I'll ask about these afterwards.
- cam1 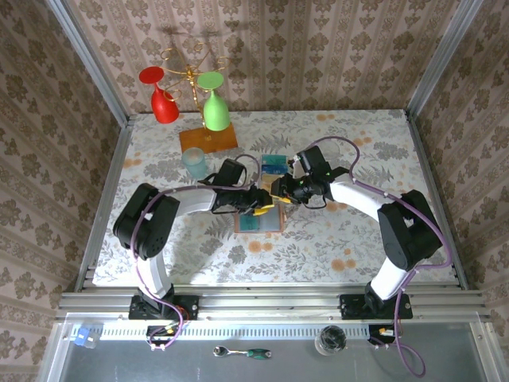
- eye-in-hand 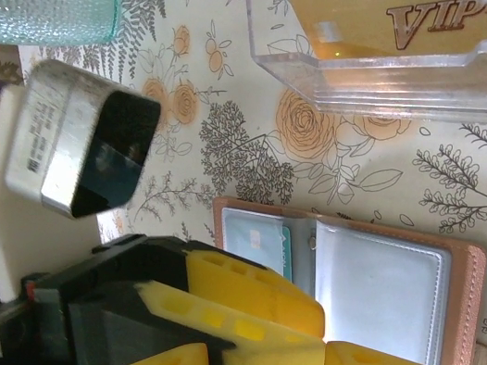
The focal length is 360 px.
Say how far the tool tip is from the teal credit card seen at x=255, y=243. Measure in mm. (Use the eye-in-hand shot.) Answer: 118
